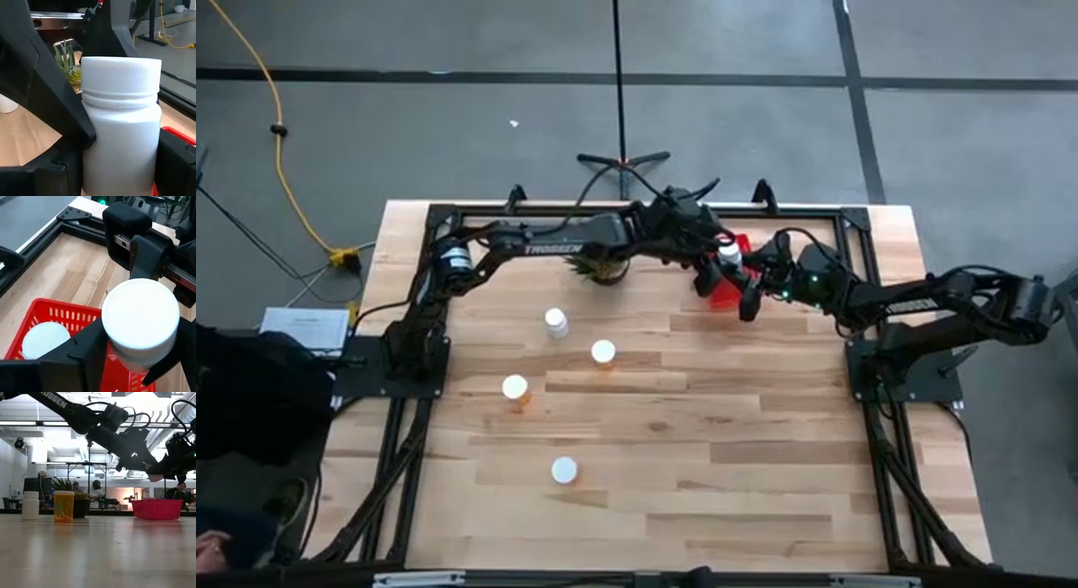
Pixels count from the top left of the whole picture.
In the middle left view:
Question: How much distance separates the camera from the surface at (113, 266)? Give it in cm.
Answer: 36.4 cm.

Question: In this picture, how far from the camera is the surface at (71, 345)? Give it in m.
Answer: About 0.070 m from the camera.

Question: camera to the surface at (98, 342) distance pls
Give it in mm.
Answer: Depth: 82 mm.

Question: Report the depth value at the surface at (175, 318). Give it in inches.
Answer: Looks like 2.8 in.

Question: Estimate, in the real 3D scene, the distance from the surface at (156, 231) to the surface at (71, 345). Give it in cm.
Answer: That's roughly 11.2 cm.

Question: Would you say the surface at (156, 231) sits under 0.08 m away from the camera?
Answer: No.

